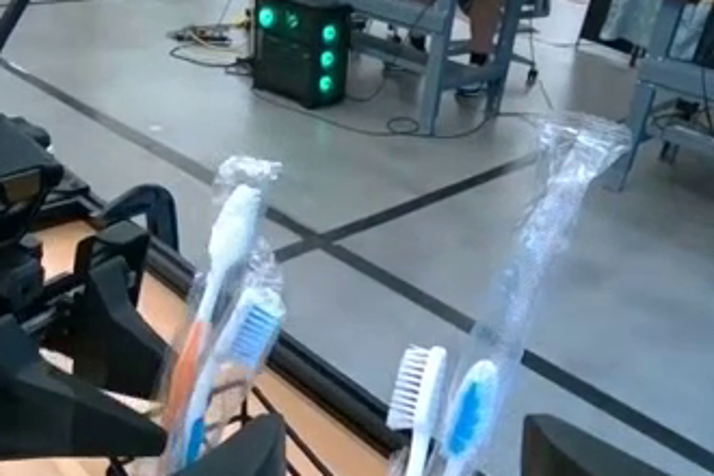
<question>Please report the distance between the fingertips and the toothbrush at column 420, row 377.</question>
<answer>The gap is 0.138 m.</answer>
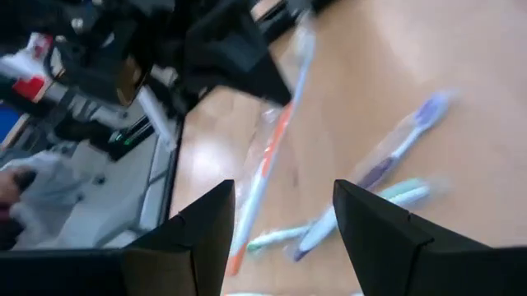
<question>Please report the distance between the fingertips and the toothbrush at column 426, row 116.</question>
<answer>The gap is 0.176 m.</answer>
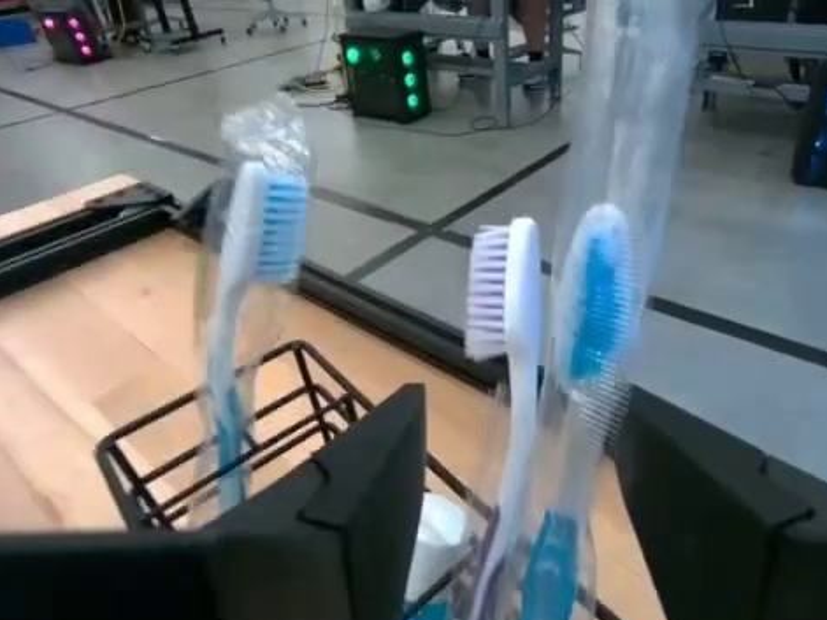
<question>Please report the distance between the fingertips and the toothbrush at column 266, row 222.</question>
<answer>The gap is 0.071 m.</answer>
